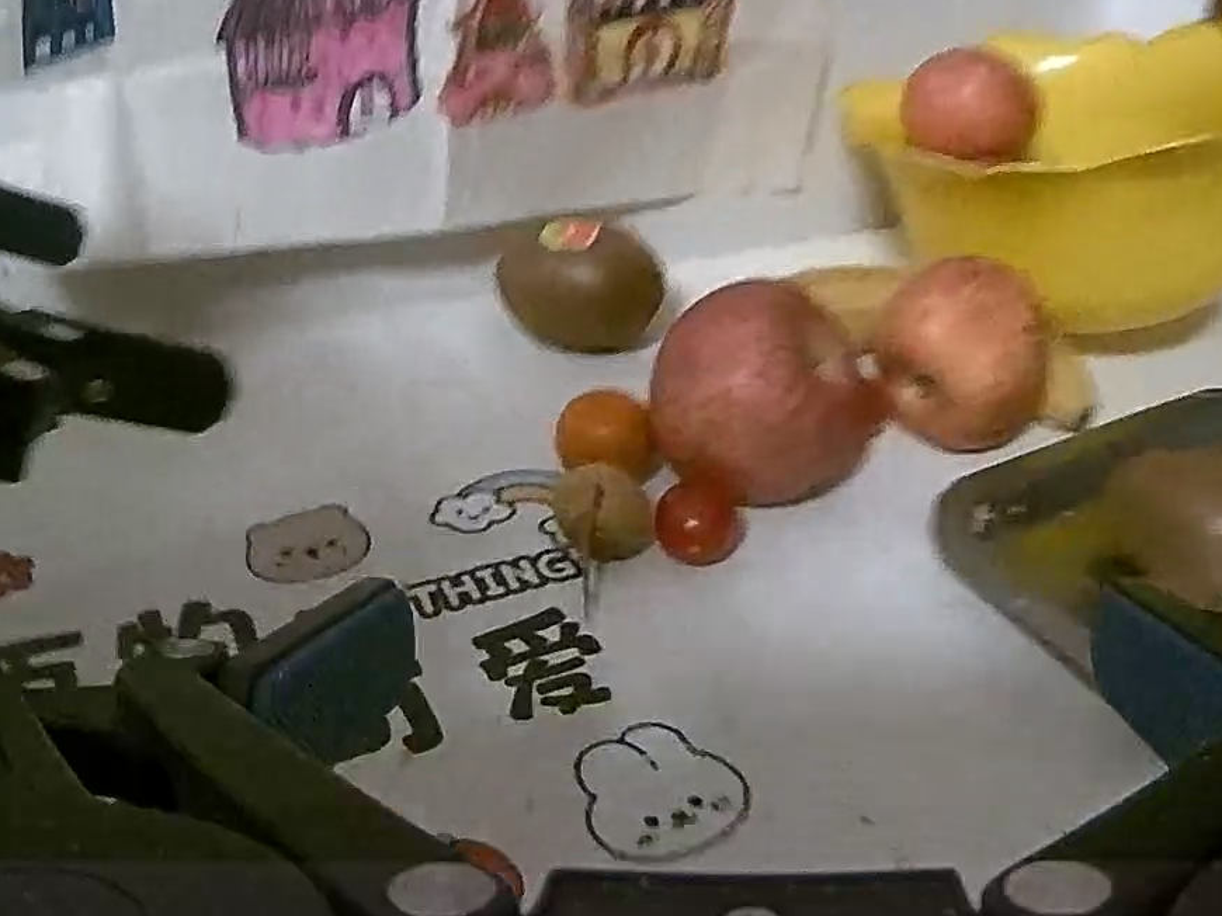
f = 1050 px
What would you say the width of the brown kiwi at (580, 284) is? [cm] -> 6.6 centimetres
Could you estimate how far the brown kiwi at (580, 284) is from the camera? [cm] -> 38.6 centimetres
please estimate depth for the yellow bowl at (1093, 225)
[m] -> 0.383 metres
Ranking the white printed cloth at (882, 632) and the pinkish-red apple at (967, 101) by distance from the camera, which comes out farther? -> the pinkish-red apple
